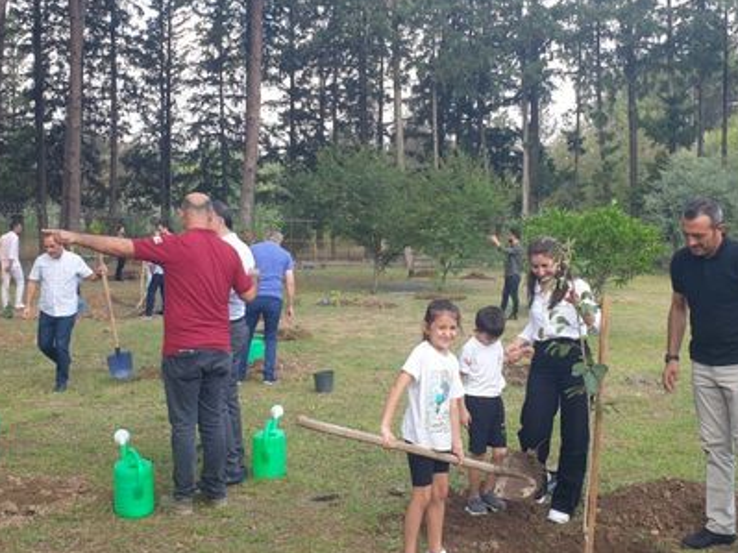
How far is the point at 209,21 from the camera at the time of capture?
137 ft

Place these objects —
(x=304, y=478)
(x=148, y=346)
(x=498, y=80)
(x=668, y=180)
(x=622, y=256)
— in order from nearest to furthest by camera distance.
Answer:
(x=304, y=478) → (x=148, y=346) → (x=622, y=256) → (x=668, y=180) → (x=498, y=80)

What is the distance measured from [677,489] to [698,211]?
185 centimetres

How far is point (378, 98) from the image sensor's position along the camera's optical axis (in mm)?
43023

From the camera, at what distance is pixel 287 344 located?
1230 centimetres

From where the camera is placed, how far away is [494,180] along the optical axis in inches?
1024

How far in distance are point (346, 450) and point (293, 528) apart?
5.49 ft

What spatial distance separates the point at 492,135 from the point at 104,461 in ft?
135

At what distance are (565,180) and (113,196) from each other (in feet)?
79.1

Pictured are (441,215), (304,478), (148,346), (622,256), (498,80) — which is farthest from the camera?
(498,80)

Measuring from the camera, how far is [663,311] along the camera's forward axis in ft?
59.6

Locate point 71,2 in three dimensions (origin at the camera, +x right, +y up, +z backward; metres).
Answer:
(-8.13, 7.48, -22.78)

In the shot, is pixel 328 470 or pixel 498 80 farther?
pixel 498 80

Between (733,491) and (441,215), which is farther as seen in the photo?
(441,215)

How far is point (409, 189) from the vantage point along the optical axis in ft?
76.3

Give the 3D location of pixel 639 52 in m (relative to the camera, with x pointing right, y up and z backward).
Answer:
(13.51, 11.19, -41.52)

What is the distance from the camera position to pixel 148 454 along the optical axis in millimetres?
6522

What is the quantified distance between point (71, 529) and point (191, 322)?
1.38 m

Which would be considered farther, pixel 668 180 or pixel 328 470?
pixel 668 180

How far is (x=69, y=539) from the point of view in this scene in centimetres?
476

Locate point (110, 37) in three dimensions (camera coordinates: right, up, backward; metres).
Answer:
(-12.32, 11.36, -39.72)

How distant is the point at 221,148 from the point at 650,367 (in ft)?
121

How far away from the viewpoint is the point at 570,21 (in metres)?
39.3
